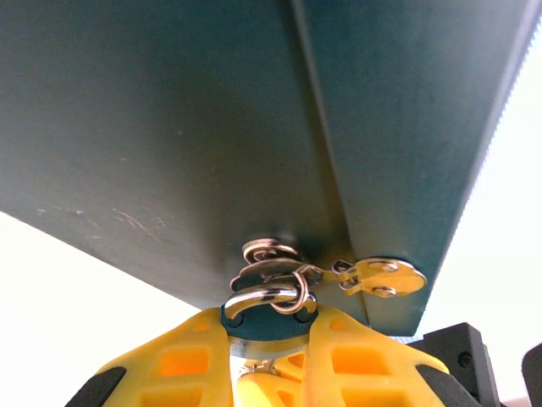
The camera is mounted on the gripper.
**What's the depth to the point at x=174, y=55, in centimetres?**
Approximately 4.1 centimetres.

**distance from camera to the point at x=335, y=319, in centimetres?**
Approximately 8.2 centimetres.

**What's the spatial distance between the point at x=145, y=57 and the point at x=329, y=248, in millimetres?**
Close to 55 millimetres.

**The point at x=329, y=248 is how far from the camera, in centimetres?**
The depth is 7.8 centimetres.

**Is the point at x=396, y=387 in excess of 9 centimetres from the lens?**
No

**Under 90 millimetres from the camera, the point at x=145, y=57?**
Yes

